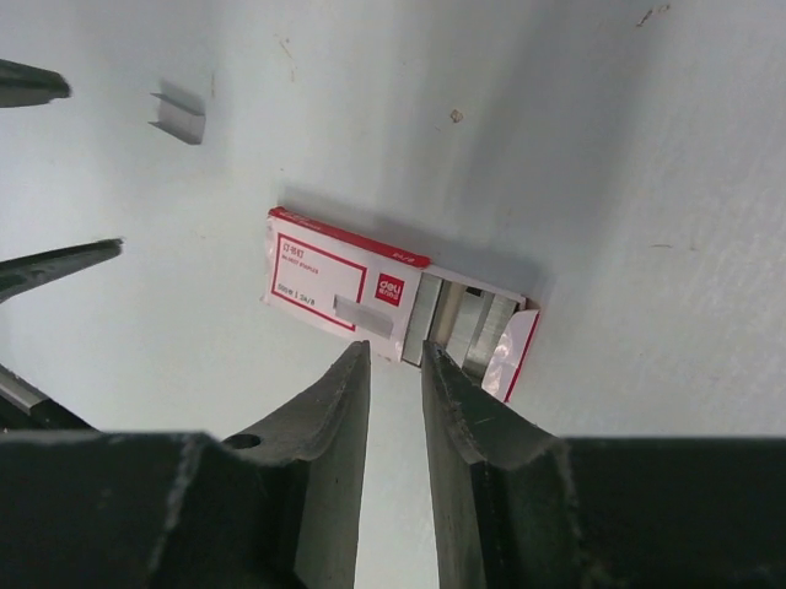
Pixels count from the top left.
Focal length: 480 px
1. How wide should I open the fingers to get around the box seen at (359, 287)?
3.9 cm.
